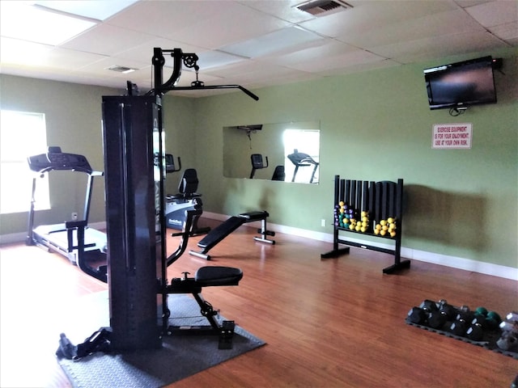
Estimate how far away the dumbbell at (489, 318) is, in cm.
283.6
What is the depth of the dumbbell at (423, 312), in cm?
290.0
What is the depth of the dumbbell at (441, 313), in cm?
284.3
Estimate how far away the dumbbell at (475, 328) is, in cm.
266.6
